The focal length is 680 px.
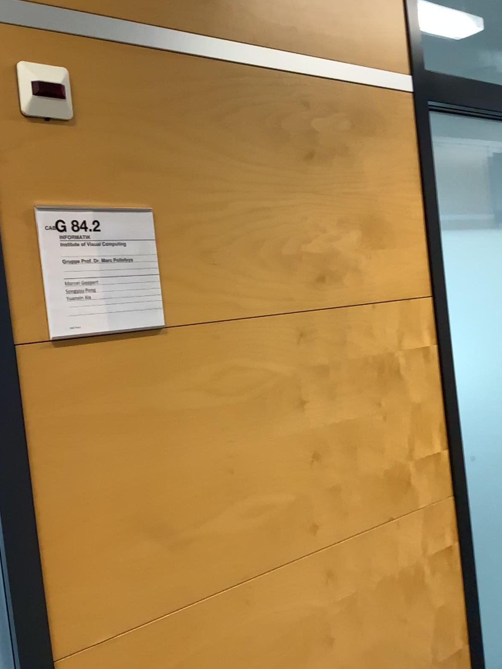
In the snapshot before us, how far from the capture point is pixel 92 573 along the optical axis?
1.10m

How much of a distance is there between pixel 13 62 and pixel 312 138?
651 millimetres

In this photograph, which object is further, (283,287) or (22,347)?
(283,287)

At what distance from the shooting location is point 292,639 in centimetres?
137

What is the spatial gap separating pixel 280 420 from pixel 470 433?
2.45 ft

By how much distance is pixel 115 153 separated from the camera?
1.16 meters

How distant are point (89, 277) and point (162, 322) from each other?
159 mm

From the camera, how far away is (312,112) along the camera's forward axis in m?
1.47

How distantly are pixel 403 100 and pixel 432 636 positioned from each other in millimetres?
1319

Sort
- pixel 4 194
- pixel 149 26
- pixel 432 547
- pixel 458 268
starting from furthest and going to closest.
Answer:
1. pixel 458 268
2. pixel 432 547
3. pixel 149 26
4. pixel 4 194

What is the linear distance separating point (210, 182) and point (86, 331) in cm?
39

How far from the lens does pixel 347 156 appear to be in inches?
60.3

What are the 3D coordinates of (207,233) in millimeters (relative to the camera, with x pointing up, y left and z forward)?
(192, 83, 1279)

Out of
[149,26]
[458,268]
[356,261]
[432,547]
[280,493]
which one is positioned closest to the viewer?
[149,26]

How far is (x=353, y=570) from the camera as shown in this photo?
4.87 feet

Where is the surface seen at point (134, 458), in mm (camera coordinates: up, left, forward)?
(-214, 201, 1163)

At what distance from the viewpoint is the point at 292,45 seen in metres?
1.44

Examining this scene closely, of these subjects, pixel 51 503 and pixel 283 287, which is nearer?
pixel 51 503

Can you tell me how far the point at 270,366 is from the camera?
1.37 meters

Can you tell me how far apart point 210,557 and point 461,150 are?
4009 mm

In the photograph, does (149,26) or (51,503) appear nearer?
(51,503)

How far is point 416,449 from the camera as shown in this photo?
1.65 m

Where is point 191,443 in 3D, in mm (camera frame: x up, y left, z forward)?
(-199, 109, 1238)
